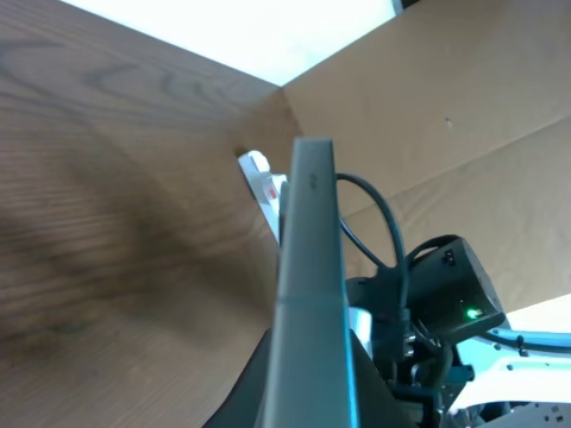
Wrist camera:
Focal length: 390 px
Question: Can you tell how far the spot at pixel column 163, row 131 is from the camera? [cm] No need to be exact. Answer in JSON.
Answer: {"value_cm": 55}

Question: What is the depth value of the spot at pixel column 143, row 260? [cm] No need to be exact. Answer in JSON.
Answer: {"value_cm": 42}

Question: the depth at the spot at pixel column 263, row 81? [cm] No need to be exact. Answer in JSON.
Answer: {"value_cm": 101}

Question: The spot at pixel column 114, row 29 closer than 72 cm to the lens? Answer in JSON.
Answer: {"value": true}

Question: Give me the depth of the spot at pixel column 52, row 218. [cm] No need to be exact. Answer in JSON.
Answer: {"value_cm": 35}

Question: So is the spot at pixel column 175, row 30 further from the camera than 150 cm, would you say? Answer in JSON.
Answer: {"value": false}

